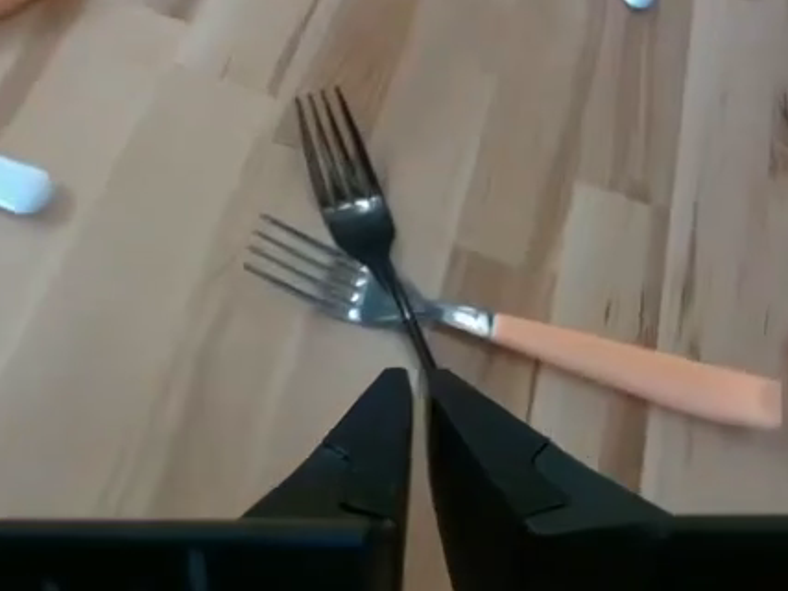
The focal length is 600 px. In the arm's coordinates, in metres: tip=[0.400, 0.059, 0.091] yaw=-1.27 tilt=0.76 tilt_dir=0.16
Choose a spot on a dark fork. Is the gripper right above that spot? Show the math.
Dark fork: pixel (355, 213)
Going straight down, the gripper lands at: (357, 466)
Error right in the image ≈ -0.002 m
Error up in the image ≈ 0.096 m
Image right, in the arm's axes = (cos(yaw), sin(yaw)) = (cos(-1.27), sin(-1.27)) = (0.296, -0.955)
Image up, in the arm's axes = (-sin(yaw), cos(yaw)) = (0.955, 0.296)
Move = error right × image right + error up × image up = -0.002 × (0.296, -0.955) + 0.096 × (0.955, 0.296) = (0.091, 0.030) m
Goal = tip + move = (0.400, 0.059) + (0.091, 0.030) = (0.491, 0.089) m
Distance to move = √(0.091² + 0.030²) = 0.096 m
Lined up (within 0.02 m)? 0.096 ≥ 0.02, so no
